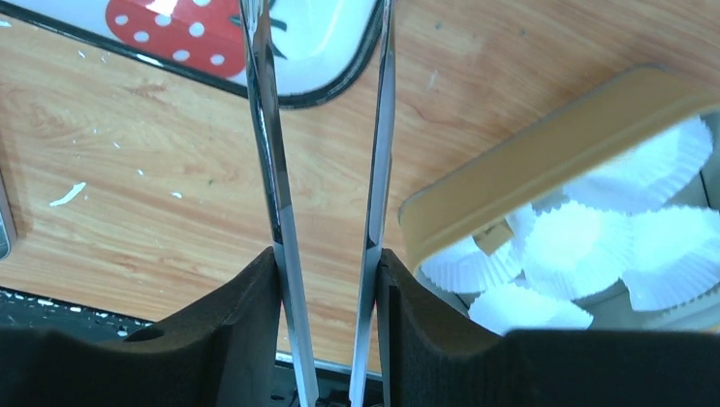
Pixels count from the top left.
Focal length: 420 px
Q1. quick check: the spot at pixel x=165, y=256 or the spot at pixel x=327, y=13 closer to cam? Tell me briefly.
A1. Should be the spot at pixel x=327, y=13.

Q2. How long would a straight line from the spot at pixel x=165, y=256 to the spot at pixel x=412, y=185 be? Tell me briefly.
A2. approx 19 cm

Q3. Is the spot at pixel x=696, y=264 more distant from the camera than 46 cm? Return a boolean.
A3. false

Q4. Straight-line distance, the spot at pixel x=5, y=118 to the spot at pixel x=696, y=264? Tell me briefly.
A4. Close to 47 cm.

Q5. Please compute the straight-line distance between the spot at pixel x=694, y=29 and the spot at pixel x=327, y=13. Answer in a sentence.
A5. It comes to 20 cm.

